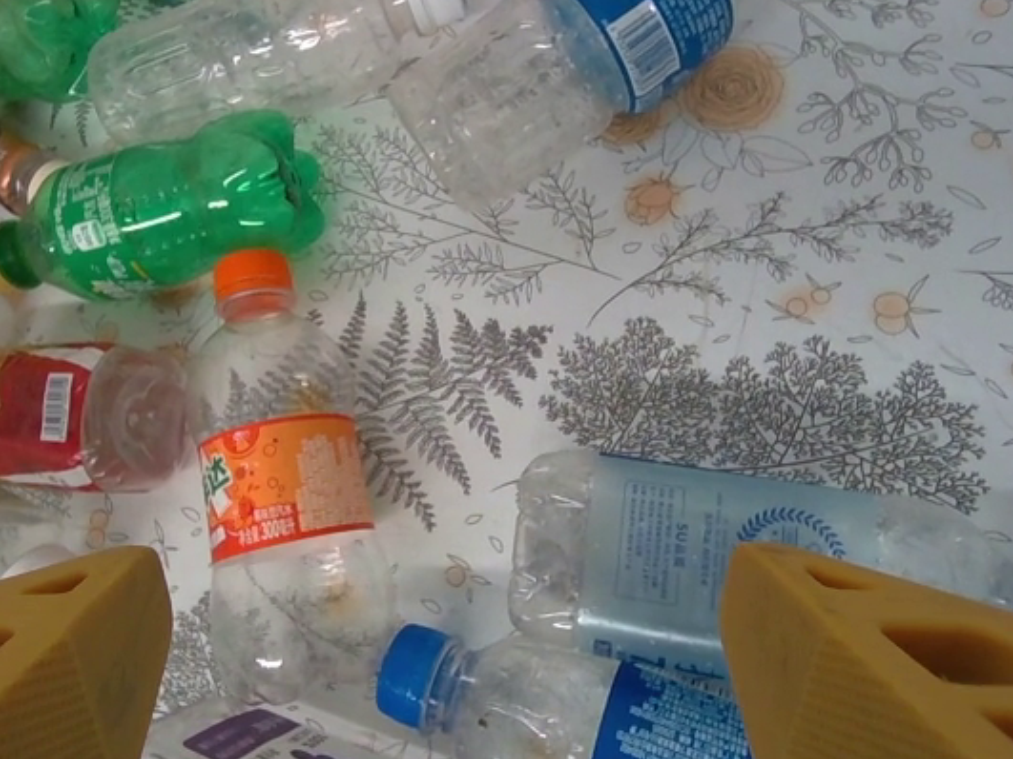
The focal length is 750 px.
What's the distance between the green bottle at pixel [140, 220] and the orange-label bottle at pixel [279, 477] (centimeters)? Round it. approx 12 centimeters
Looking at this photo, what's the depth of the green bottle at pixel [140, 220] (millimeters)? I'd say 293 millimeters.
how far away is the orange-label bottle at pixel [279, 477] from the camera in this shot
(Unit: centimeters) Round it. 25 centimeters from the camera.
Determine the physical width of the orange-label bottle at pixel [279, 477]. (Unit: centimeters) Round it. Just about 5 centimeters.
